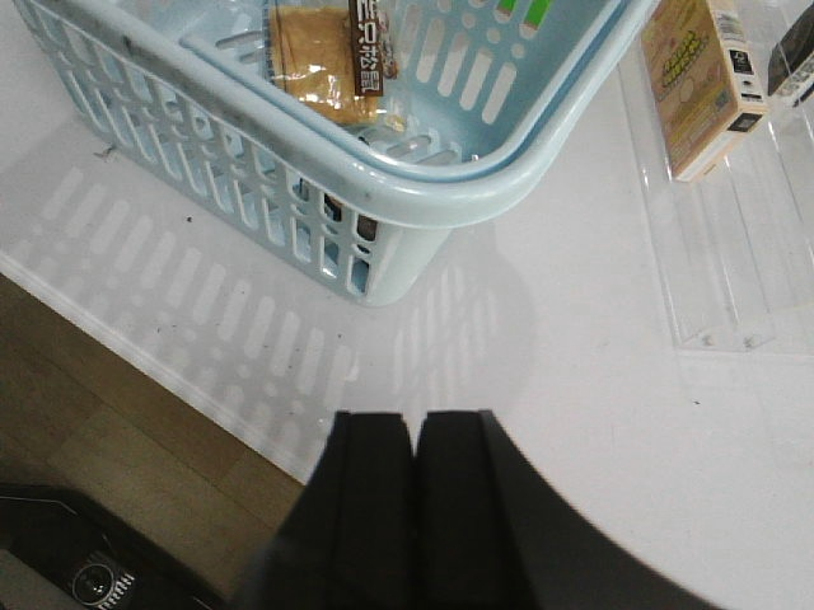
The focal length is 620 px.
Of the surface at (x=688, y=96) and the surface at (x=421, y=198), the surface at (x=688, y=96) is lower.
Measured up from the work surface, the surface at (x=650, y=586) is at 307 mm.
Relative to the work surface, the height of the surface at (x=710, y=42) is 80 mm.
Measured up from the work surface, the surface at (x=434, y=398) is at 0 mm.
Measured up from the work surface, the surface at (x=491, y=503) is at 286 mm.
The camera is 375 mm above the work surface.
